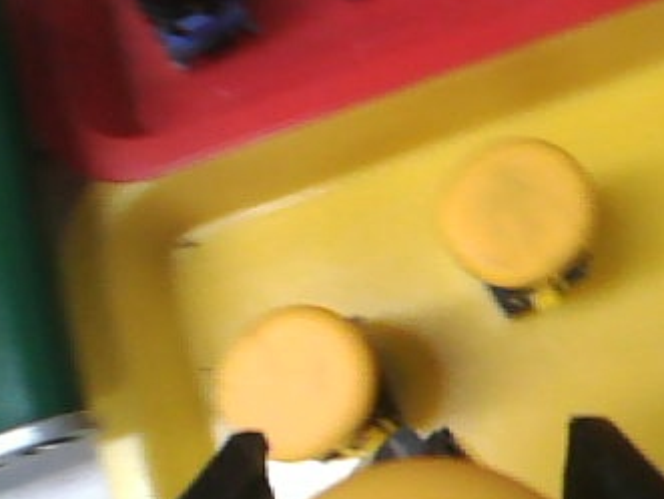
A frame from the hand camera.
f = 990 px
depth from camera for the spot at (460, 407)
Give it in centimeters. 30.5
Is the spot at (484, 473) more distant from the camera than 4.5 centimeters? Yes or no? Yes.
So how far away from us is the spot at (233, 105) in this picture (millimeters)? 338
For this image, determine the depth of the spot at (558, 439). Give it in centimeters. 29.8
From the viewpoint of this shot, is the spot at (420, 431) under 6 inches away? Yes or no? No.
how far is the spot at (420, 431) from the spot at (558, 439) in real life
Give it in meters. 0.042
